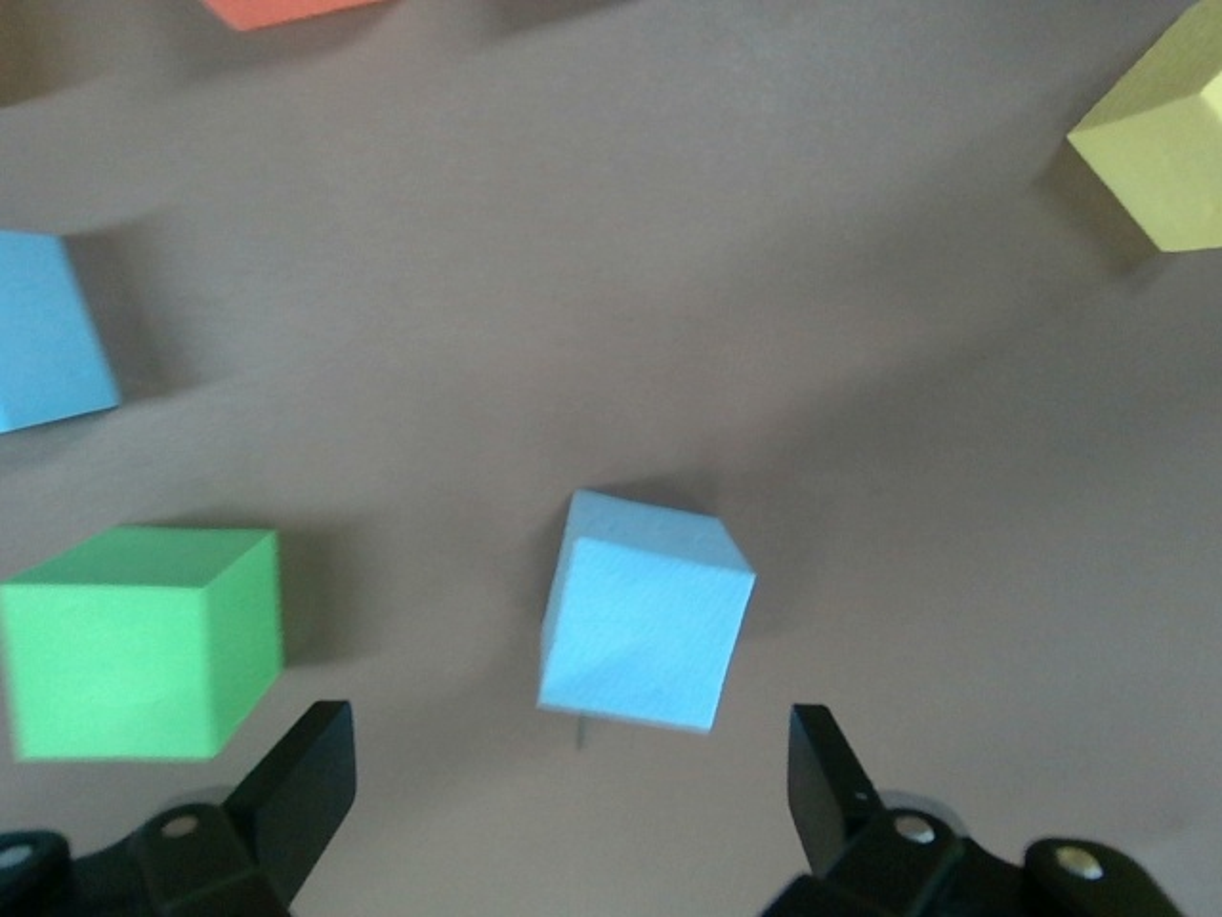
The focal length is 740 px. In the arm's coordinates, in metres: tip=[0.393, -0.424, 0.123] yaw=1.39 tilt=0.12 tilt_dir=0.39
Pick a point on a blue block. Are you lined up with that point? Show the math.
Blue block: at (652, 591)
Going straight down, the gripper lands at: (569, 619)
Offset right in the picture: about 0.027 m
Offset up in the picture: about 0.008 m
Picture right, in the arm's axes = (cos(yaw), sin(yaw)) = (cos(1.39), sin(1.39)) = (0.180, 0.984)
Picture up, in the arm's axes = (-sin(yaw), cos(yaw)) = (-0.984, 0.180)
Move = offset right * picture right + offset up * picture up = 0.027 * (0.180, 0.984) + 0.008 * (-0.984, 0.180) = (-0.003, 0.028) m
Target = tip + move = (0.393, -0.424) + (-0.003, 0.028) = (0.390, -0.396) m
Distance to move = sqrt((-0.003)^2 + 0.028^2) = 0.028 m
Lined up (within 0.02 m)? 0.028 >= 0.02, so no
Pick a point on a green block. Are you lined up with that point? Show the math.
Green block: at (142, 639)
Going straight down, the gripper lands at: (569, 619)
Offset right in the picture: about -0.132 m
Offset up in the picture: about -0.001 m
Picture right, in the arm's axes = (cos(yaw), sin(yaw)) = (cos(1.39), sin(1.39)) = (0.180, 0.984)
Picture up, in the arm's axes = (-sin(yaw), cos(yaw)) = (-0.984, 0.180)
Move = offset right * picture right + offset up * picture up = -0.132 * (0.180, 0.984) + (-0.001) * (-0.984, 0.180) = (-0.023, -0.130) m
Target = tip + move = (0.393, -0.424) + (-0.023, -0.130) = (0.370, -0.554) m
Distance to move = sqrt((-0.023)^2 + (-0.130)^2) = 0.132 m
Lined up (within 0.02 m)? 0.132 >= 0.02, so no
